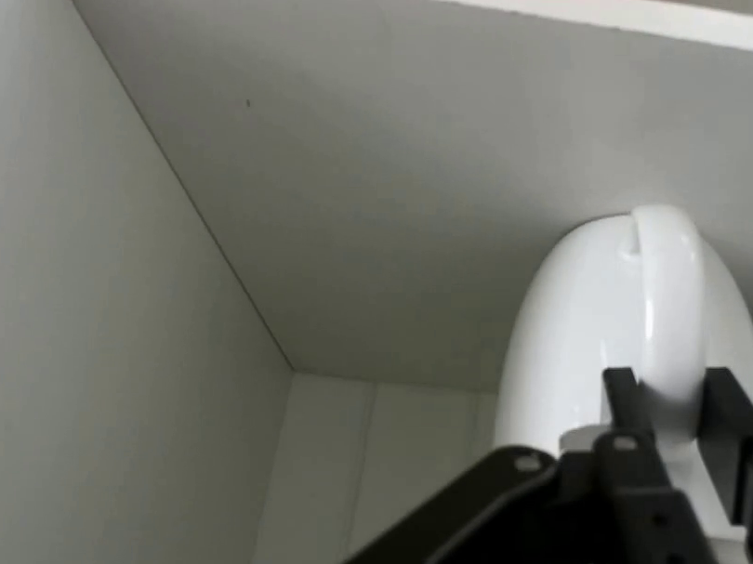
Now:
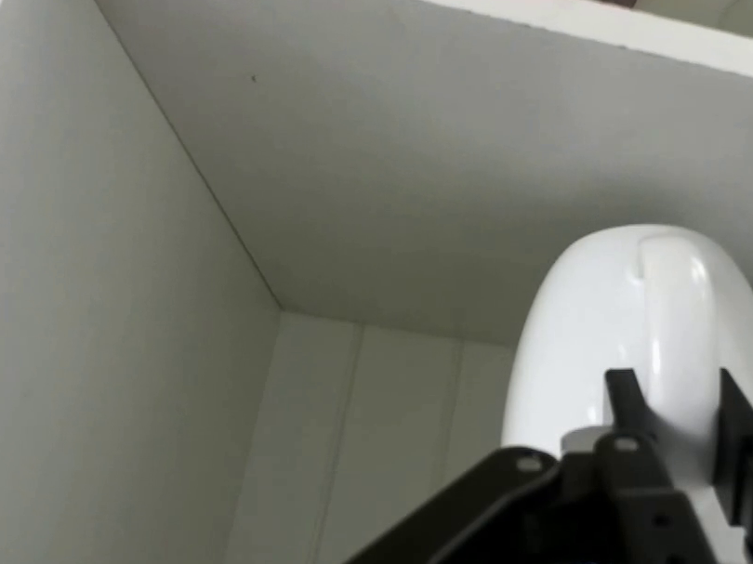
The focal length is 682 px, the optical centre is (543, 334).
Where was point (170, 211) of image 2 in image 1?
[170, 249]
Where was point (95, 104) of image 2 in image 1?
[89, 127]
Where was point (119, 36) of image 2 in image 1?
[116, 64]
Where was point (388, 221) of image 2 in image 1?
[392, 256]
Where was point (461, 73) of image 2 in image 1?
[455, 75]
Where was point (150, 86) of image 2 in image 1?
[148, 119]
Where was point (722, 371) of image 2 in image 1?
moved
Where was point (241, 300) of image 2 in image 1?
[248, 354]
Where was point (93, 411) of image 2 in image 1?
[84, 449]
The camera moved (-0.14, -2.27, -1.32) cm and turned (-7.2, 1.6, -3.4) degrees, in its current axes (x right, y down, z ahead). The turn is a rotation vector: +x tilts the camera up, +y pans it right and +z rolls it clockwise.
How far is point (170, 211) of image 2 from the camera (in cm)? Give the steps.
In image 1: (170, 249)
Lens distortion: small
With the camera's turn undone = (170, 249) rotated by (7.2, -1.6, 3.4) degrees = (143, 134)
Parallax in y = 134 - 211 = -77 px
Pixels from centre = 134 - 334 = -200 px
Depth = (focal length × move down - pixels from centre × move ahead) / parallax = (682 × (-2.27) - (-200) × (-1.32)) / (-77) = (-1548.14 - 264) / (-77) = -1812.14 / (-77) = 23.5 cm
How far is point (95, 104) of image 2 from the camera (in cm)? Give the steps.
In image 1: (89, 127)
Lens distortion: small
With the camera's turn undone = (89, 127) rotated by (7.2, -1.6, 3.4) degrees = (53, -6)
Parallax in y = -6 - 104 = -110 px
Pixels from centre = -6 - 334 = -340 px
Depth = (focal length × move down - pixels from centre × move ahead) / parallax = (682 × (-2.27) - (-340) × (-1.32)) / (-110) = (-1548.14 - 448.8) / (-110) = -1996.94 / (-110) = 18.2 cm
